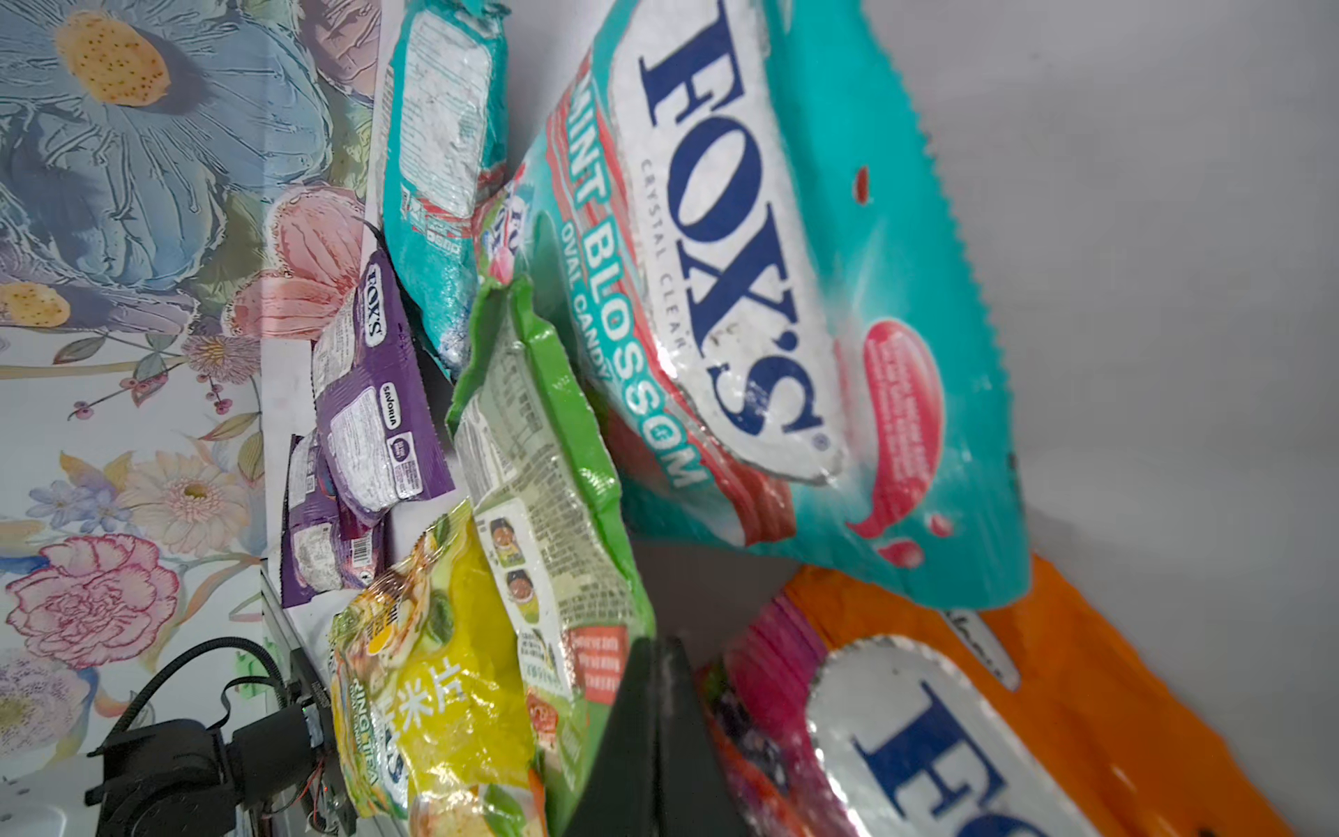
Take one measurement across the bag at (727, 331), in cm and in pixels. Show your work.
True size ≈ 7.7 cm
Opposite edges: (585, 383), (961, 248)
Size in the image = √((961 - 585)² + (383 - 248)²) = 400 px
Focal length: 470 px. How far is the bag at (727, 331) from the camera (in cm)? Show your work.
Depth = focal length × true size / size in the image = 470 × 7.7 / 400 = 9.0 cm
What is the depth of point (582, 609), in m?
0.111
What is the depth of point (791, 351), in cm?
8.1
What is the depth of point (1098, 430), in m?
0.087
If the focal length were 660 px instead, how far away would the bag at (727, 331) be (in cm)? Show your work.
Depth = focal length × true size / size in the image = 660 × 7.7 / 400 = 12.7 cm
